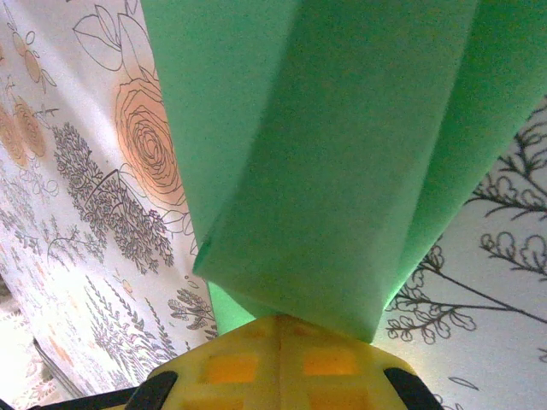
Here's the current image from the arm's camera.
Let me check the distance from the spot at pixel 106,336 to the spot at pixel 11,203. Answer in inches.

5.0

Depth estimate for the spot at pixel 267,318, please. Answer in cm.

8.7

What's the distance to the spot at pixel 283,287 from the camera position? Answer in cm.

8.2

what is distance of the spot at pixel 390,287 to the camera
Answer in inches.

2.6

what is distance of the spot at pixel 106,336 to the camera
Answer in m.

0.227

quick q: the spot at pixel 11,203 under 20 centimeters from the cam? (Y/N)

N

